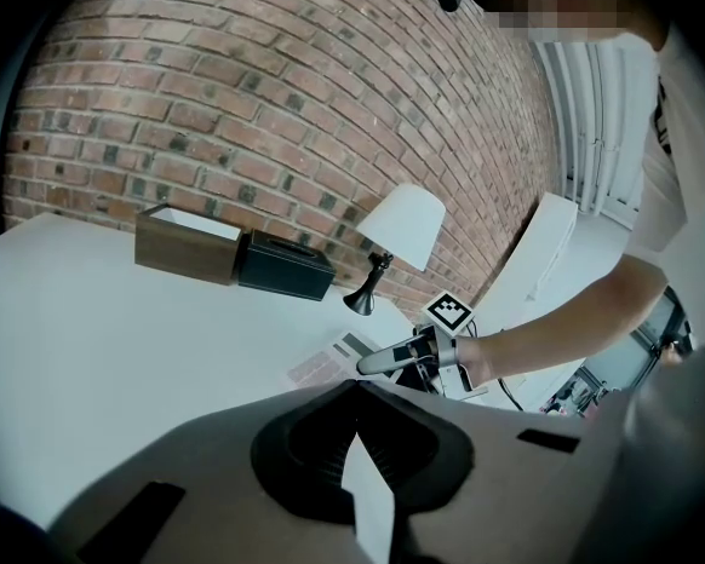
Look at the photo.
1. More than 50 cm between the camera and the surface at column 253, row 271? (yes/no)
No.
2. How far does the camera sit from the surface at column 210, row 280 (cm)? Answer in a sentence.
The range from the camera to the surface at column 210, row 280 is 30.6 cm.
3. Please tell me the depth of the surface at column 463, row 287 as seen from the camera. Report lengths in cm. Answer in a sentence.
The range from the camera to the surface at column 463, row 287 is 106.6 cm.
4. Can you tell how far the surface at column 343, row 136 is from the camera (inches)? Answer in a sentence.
Looking through the camera, the surface at column 343, row 136 is about 15.3 in away.
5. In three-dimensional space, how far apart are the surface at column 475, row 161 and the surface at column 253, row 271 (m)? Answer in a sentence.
The surface at column 253, row 271 lies at a distance from the surface at column 475, row 161 of about 0.871 m.
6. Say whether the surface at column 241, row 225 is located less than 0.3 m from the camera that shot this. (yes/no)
No.
